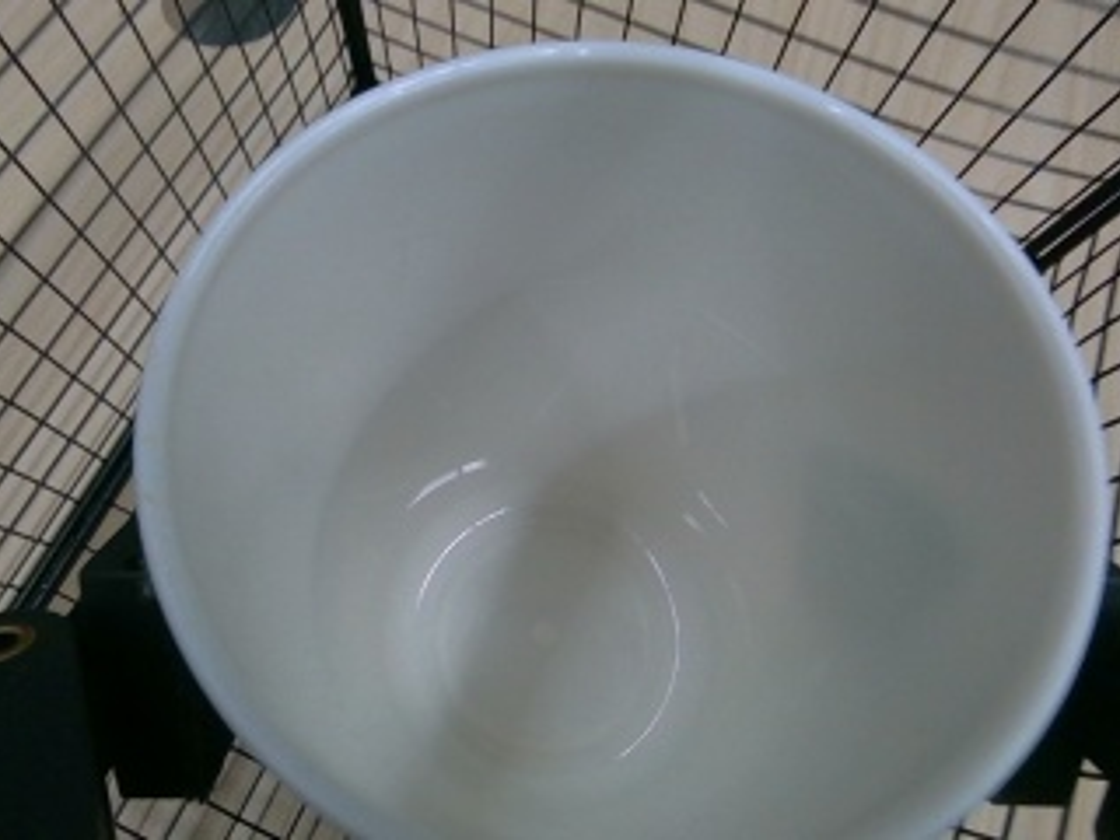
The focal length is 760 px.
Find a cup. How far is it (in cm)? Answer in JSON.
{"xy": [621, 435], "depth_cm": 11.3}
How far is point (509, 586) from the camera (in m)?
0.120
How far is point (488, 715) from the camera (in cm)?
10.8
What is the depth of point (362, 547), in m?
0.101
